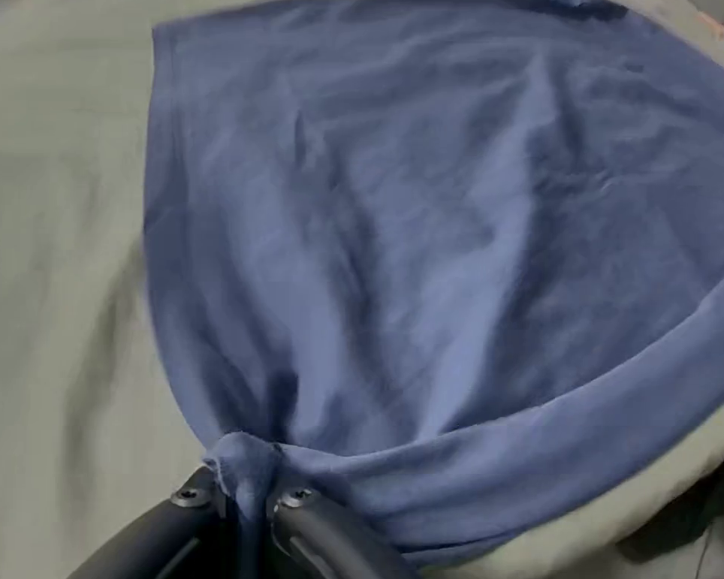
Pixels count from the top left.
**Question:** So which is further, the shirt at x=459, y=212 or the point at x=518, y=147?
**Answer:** point at x=518, y=147

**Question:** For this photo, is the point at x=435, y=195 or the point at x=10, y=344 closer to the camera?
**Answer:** point at x=10, y=344

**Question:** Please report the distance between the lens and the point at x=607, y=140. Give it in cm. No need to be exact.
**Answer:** 25

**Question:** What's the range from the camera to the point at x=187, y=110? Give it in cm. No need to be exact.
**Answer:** 24

